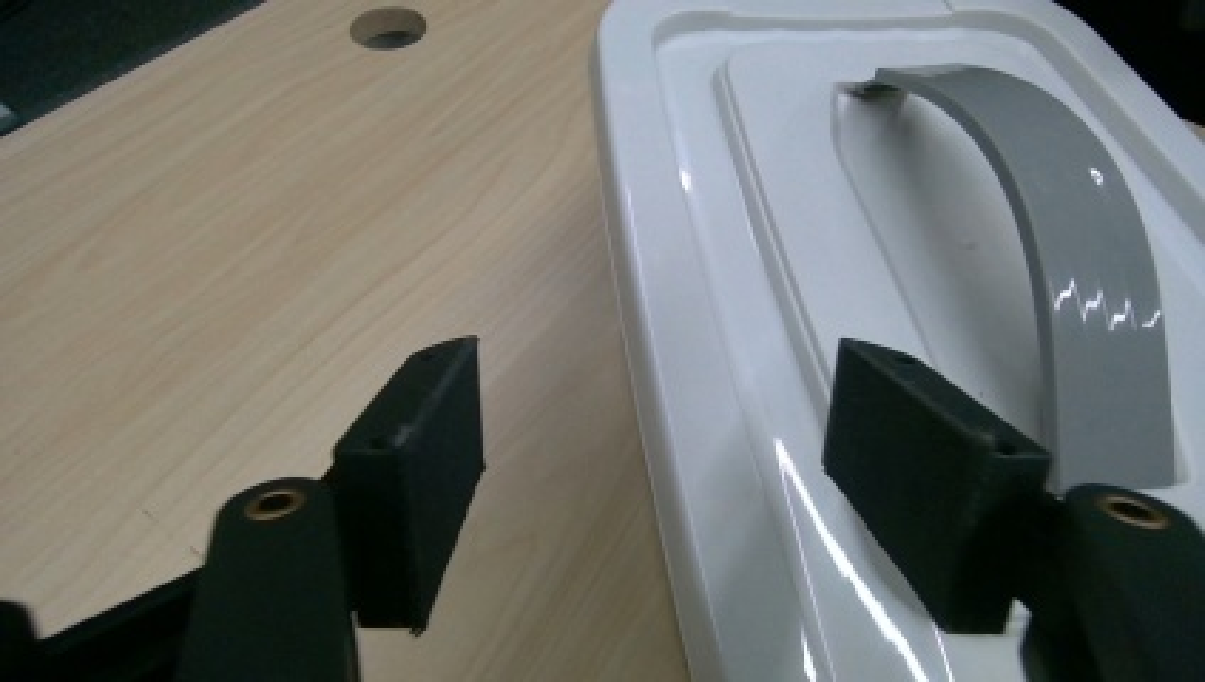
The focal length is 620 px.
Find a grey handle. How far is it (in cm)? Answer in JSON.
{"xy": [1106, 396], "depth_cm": 13.8}
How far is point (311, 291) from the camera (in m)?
0.291
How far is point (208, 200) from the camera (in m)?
0.318
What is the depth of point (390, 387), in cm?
8.3
